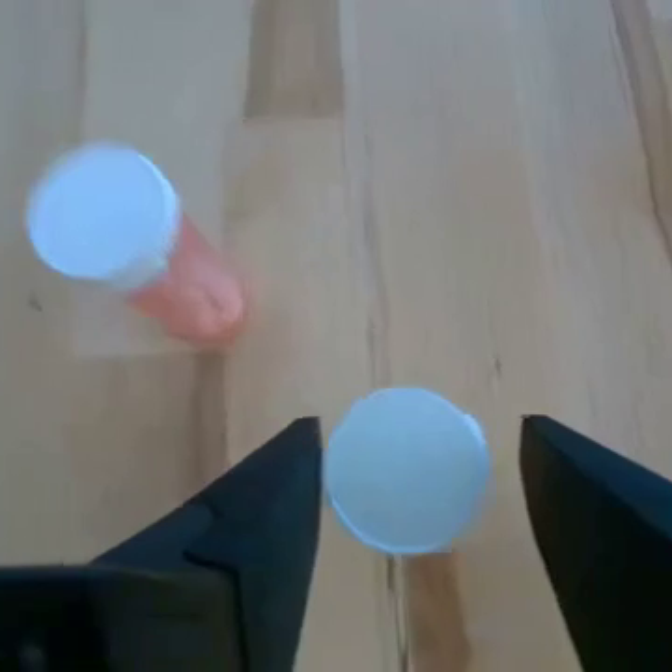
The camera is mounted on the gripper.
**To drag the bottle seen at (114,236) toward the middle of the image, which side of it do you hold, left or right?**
right

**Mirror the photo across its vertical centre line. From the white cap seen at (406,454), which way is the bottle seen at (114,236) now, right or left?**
right

